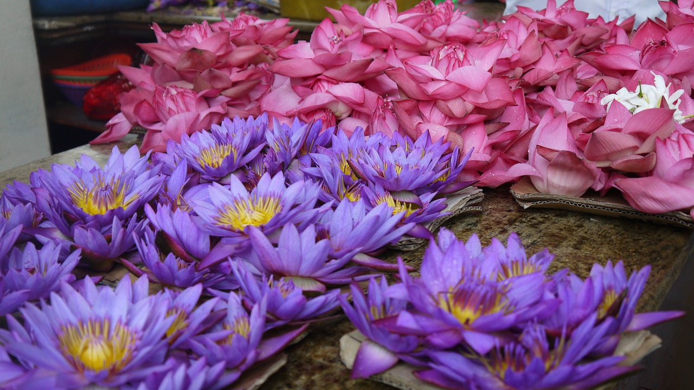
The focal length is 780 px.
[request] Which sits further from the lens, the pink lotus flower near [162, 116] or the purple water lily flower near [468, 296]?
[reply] the pink lotus flower
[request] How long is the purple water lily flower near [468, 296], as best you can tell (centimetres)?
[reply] 11.8 centimetres
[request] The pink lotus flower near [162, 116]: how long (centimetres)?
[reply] 16.6 centimetres
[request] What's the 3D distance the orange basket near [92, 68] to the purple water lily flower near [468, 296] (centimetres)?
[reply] 155.6 centimetres
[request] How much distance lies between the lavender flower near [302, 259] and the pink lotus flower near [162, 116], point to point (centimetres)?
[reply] 37.6 centimetres
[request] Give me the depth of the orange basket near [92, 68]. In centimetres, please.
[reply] 190.9 centimetres
